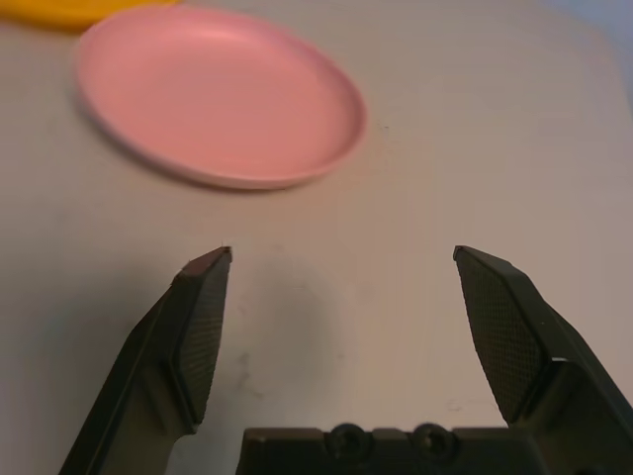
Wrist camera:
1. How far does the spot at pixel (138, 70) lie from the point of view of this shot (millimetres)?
265 millimeters
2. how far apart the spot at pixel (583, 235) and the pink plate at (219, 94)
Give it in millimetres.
314 millimeters
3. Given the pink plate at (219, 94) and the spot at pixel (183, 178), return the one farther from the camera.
the pink plate at (219, 94)
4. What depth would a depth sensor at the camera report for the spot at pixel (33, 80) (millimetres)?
242 millimeters
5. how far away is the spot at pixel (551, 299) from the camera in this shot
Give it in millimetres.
266 millimeters
